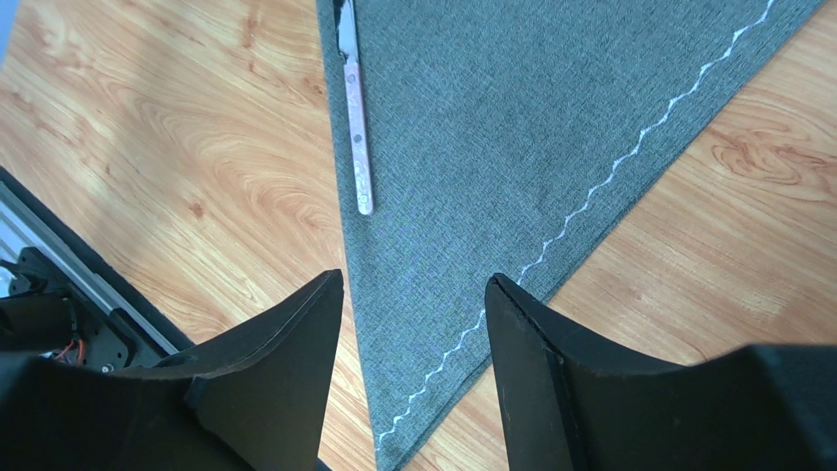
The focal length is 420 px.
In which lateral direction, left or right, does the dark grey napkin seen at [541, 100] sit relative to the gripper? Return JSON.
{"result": "right"}
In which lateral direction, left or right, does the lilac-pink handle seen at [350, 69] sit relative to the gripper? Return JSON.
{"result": "left"}
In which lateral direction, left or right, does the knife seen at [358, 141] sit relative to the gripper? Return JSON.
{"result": "left"}
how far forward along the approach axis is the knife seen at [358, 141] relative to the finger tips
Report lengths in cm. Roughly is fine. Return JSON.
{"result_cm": 18}
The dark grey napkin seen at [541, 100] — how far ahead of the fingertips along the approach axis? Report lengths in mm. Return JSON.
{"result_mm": 164}
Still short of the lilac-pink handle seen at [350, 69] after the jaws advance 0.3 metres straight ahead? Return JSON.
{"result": false}
